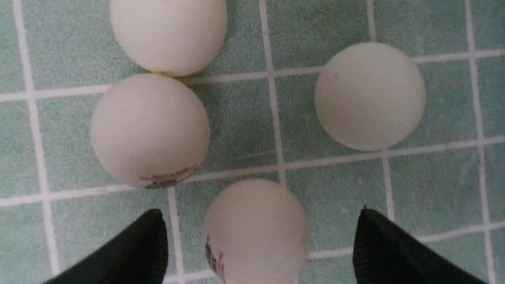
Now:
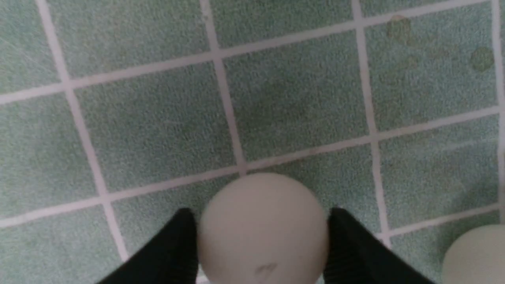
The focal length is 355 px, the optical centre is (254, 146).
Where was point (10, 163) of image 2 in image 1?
out of view
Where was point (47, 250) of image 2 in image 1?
out of view
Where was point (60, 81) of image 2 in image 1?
out of view
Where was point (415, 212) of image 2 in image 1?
[299, 57]
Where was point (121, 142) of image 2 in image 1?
out of view
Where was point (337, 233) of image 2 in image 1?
on the gripper
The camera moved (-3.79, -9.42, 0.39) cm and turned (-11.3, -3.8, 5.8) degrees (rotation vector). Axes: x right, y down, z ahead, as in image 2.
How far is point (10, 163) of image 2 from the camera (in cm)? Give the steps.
Match in image 1: out of view, so can't triangulate
Estimated depth ≈ 11.8 cm
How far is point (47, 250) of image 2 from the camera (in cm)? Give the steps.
Match in image 1: out of view, so can't triangulate
Estimated depth ≈ 12.6 cm
